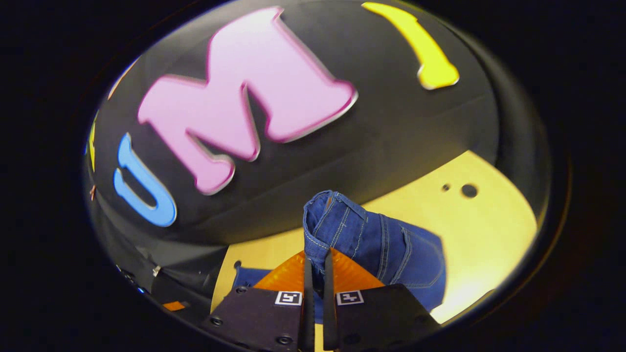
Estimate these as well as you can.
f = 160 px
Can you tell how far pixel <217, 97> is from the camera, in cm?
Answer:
Around 18.8 cm
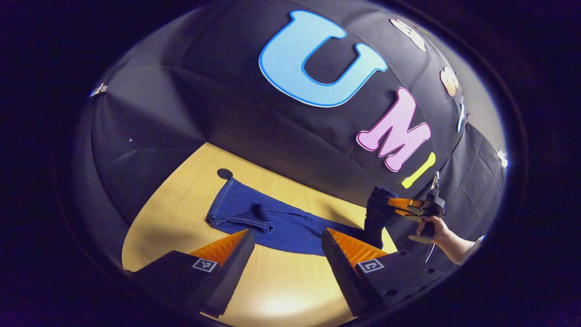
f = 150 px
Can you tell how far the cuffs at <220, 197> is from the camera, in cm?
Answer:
Around 36.4 cm
